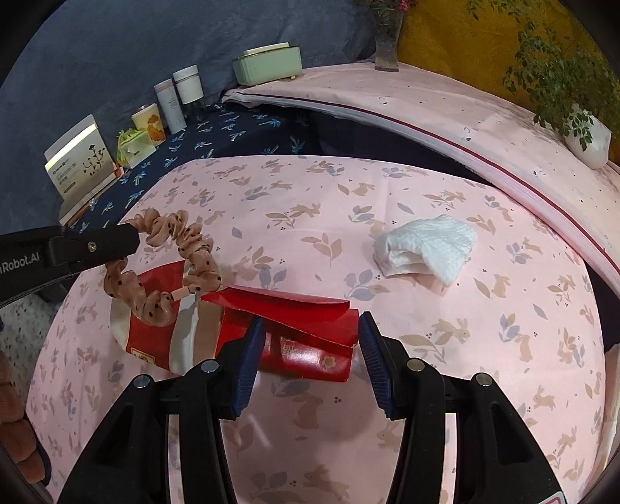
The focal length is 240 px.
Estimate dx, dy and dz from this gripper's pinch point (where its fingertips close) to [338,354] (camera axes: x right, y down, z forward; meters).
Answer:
(0.015, 0.019, 0.004)

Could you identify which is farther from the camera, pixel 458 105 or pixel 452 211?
pixel 458 105

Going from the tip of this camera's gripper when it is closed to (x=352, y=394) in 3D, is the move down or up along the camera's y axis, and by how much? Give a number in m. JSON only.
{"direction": "down", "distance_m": 0.044}

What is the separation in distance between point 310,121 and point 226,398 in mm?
633

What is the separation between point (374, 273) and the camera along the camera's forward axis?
0.179 meters

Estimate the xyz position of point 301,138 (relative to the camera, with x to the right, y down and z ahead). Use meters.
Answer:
(-0.027, -0.318, 0.570)

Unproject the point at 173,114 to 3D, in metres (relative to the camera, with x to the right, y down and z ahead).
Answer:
(-0.428, -0.455, 0.553)

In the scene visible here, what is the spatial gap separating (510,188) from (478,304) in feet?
0.590

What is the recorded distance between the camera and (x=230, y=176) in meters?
0.306

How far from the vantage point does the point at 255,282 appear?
184 mm

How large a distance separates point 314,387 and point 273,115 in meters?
0.615

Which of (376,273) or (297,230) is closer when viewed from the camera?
(376,273)

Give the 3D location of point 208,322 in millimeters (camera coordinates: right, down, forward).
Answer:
(-65, 39, 139)

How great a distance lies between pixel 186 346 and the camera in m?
0.127

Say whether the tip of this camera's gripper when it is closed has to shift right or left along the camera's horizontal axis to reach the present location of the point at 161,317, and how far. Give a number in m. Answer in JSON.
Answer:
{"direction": "left", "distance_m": 0.084}

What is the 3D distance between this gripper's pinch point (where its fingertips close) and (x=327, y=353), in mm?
20

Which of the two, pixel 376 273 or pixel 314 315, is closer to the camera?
pixel 314 315

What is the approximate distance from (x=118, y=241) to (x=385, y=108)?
37.8 centimetres

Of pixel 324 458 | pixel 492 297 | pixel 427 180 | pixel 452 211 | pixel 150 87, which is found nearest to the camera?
pixel 324 458

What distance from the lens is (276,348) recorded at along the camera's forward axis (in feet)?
0.439

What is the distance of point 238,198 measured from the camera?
26.2cm

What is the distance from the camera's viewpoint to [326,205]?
229 millimetres

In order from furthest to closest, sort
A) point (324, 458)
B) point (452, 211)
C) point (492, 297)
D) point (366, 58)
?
1. point (366, 58)
2. point (452, 211)
3. point (492, 297)
4. point (324, 458)

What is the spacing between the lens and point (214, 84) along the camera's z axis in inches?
23.43

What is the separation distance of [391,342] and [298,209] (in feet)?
0.550

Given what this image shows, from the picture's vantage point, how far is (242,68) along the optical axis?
0.501m

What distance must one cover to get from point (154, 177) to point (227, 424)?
0.495m
